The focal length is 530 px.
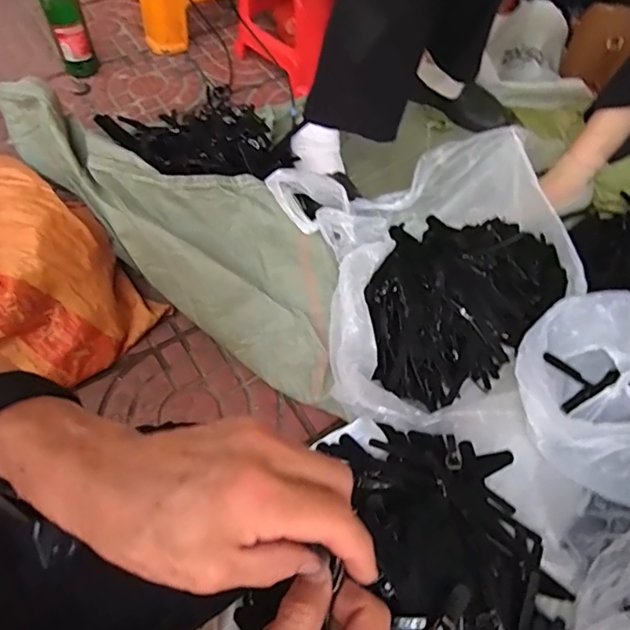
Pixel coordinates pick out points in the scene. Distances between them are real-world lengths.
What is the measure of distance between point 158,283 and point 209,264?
0.095m

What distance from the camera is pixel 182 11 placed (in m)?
1.193

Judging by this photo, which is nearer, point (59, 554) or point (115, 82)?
point (59, 554)

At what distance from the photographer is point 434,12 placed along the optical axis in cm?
74.1

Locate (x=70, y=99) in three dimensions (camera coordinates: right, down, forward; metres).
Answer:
(-0.508, -0.447, 1.096)

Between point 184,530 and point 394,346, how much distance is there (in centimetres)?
49.6

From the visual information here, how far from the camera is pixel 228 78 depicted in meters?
1.162

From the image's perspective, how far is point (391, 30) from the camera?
2.438ft

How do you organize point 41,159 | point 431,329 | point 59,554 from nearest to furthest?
1. point 59,554
2. point 431,329
3. point 41,159

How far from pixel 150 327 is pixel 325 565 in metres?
0.598

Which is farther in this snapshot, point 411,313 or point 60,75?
point 60,75

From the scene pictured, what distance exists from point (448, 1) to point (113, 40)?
84.9cm

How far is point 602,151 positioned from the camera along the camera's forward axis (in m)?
0.792

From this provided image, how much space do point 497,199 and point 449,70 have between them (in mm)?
249

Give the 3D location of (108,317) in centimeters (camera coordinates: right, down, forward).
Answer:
(-29.2, 0.4, 74.8)

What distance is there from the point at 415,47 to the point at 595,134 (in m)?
0.296

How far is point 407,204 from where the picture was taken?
85.7cm

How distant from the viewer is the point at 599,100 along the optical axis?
0.771 meters

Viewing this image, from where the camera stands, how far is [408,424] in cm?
63.9

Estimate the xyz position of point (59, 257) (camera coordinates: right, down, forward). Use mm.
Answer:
(-331, -75, 684)

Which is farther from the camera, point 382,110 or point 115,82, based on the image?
point 115,82

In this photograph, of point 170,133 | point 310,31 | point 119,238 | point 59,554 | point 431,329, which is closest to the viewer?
point 59,554

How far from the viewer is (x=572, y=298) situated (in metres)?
0.708
